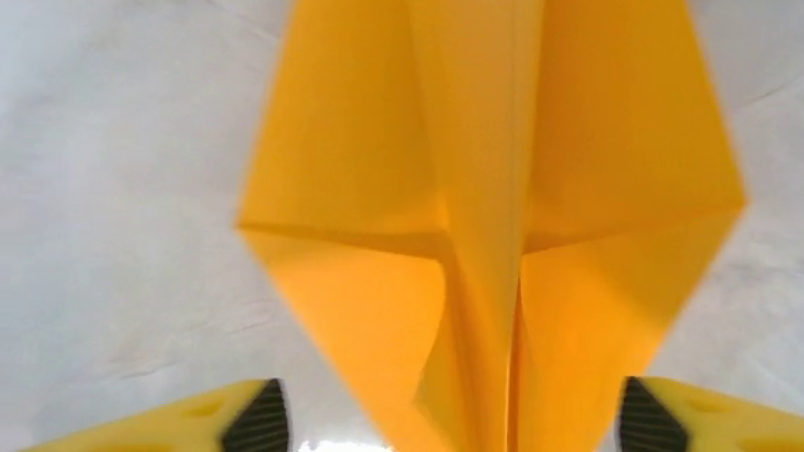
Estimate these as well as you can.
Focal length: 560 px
Prompt: Would a move to the left bring the gripper in line with the orange paper plane?
(1) No (2) Yes
Response: (1) No

Prompt: How far is the orange paper plane from where the picture was taken?
(1) 14.5 centimeters (2) 7.2 centimeters
Response: (1) 14.5 centimeters

